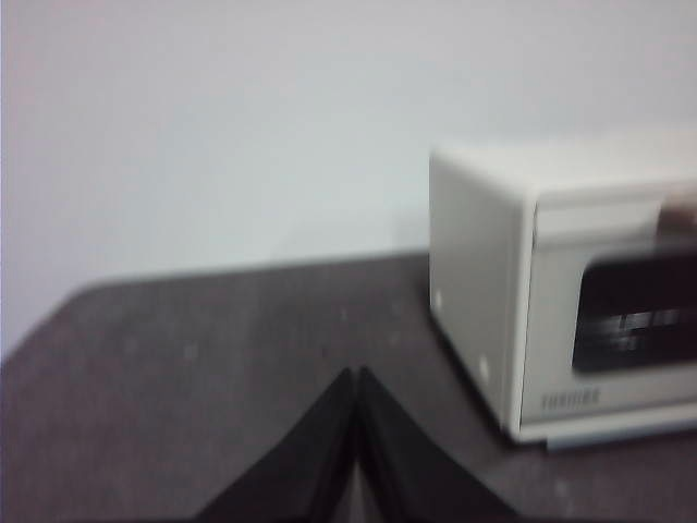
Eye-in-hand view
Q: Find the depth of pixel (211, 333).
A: 22.3 inches from the camera.
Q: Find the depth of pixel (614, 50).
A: 27.1 inches from the camera.
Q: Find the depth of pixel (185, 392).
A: 18.2 inches from the camera.
